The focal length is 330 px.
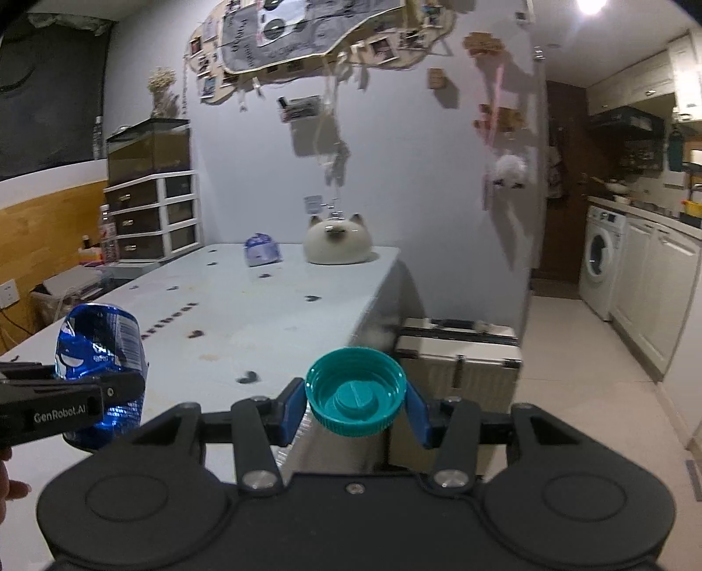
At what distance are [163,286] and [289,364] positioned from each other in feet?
1.70

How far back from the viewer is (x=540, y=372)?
1561mm

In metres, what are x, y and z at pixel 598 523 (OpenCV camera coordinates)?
(0.041, 0.037, 0.035)

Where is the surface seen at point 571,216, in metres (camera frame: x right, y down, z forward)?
(1.965, -0.822, 2.469)

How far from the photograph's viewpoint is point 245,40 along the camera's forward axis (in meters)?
0.77

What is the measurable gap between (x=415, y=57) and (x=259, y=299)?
30.64 inches

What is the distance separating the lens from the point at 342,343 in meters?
0.46

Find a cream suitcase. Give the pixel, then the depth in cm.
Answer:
(456, 352), 81.7 cm

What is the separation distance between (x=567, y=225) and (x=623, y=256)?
0.89 m

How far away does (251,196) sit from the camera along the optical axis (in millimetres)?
1018

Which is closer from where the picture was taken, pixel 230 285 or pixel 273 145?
pixel 230 285

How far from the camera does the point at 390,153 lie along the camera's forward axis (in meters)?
0.86

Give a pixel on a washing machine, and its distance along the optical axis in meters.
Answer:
(601, 262), 2.018 meters

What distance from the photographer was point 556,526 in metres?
0.04

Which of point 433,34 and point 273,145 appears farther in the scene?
point 273,145

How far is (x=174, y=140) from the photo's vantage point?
90.4cm

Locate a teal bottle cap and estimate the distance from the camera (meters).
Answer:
(356, 391), 0.139 meters

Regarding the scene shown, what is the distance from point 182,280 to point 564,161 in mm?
3046

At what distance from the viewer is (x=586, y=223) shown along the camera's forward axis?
96.00 inches

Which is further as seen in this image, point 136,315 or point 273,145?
point 273,145
